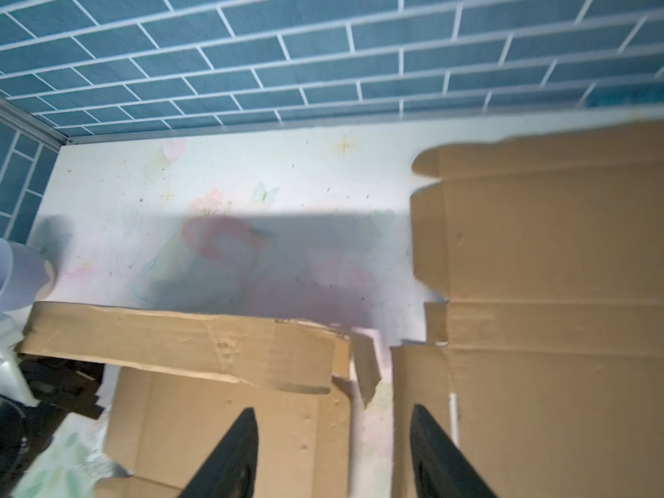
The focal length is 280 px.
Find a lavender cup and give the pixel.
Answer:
(2,276)

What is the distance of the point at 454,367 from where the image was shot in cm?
33.3

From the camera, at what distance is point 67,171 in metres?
0.604

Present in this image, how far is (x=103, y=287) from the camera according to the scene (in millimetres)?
494

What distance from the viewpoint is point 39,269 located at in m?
0.495

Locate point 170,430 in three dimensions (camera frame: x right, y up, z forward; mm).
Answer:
(-232, -245, 391)

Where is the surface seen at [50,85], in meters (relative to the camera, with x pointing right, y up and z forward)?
(-0.506, 0.274, 0.513)

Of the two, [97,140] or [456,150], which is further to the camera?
[97,140]

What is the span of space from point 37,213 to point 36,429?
1.695 feet

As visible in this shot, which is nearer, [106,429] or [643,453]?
[643,453]

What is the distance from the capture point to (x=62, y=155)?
62.2 cm

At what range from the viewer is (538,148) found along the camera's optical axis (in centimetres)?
38.2

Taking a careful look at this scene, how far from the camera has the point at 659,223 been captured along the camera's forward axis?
32.8cm

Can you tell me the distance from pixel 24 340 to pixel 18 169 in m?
0.569

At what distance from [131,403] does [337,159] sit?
476 mm

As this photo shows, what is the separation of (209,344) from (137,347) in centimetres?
7.2

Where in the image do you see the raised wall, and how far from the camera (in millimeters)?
[182,340], 229 millimeters

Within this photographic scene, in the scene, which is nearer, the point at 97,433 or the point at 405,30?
the point at 405,30

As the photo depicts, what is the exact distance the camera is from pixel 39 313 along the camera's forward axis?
0.915ft
